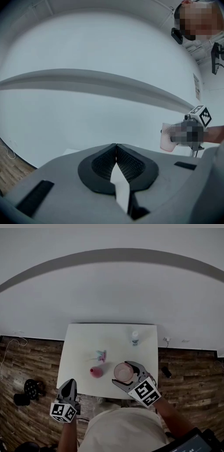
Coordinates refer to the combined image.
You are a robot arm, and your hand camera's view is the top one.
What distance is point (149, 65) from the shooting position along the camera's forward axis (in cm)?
52.9

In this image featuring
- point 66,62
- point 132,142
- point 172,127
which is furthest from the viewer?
point 132,142

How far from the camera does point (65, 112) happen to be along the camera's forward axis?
599 millimetres

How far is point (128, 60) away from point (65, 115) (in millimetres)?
806

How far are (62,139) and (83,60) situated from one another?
30.97 inches

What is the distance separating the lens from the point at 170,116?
76.8 centimetres

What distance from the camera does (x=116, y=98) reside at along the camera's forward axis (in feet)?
2.16

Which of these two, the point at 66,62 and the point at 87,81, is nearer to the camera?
the point at 66,62

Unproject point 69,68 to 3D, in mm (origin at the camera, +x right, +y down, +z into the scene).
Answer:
(-353, -353, 435)

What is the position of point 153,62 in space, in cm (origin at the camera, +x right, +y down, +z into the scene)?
(44.5, -54.4, 53.6)

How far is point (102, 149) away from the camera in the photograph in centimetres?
9.0

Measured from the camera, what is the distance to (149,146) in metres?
0.73

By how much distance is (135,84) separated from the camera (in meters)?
0.62

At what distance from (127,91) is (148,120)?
41.9cm

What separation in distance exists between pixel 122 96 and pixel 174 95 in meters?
0.66

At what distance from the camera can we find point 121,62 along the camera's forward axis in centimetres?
49.0

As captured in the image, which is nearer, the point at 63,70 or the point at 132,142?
the point at 63,70
